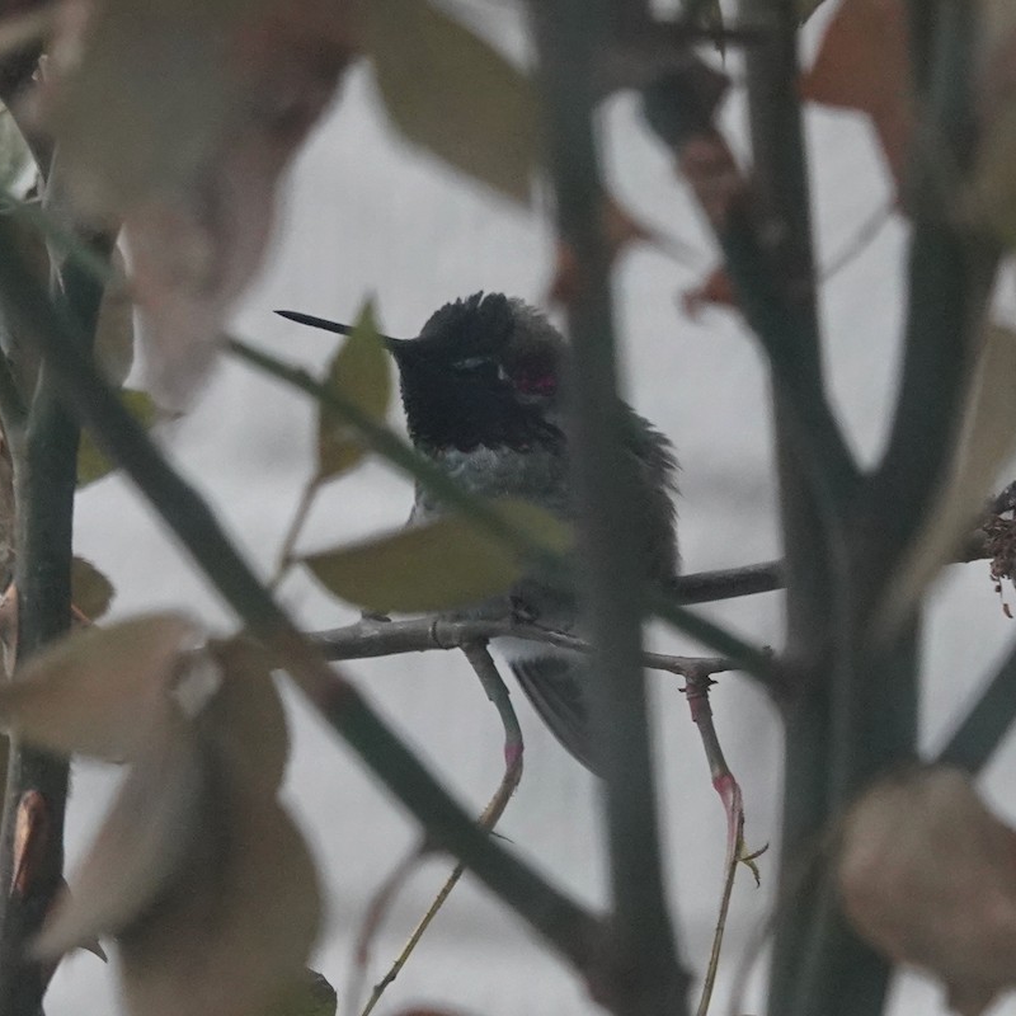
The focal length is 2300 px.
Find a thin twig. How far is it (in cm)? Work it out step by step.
Pixel: (473, 631)
Edge pixels: (305, 634), (734, 664)
Size in pixels = sqrt((734 - 305)^2 + (664 - 634)^2) = 430 px
Physical size: about 5.8 cm
Depth = focal length * physical size / size in pixels = 2300 * 5.8 / 430 = 31.0 cm
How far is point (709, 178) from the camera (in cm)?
17.4
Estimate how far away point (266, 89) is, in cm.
17.2
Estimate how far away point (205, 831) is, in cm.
17.8
